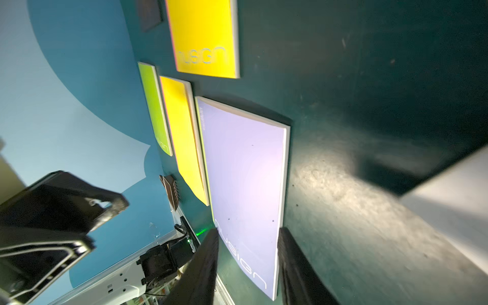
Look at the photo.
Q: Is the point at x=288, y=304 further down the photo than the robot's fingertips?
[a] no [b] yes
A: [b] yes
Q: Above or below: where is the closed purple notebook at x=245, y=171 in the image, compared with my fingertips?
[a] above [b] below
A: [a] above
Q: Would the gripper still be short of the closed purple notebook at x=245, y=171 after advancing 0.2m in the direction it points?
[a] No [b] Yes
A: [a] No
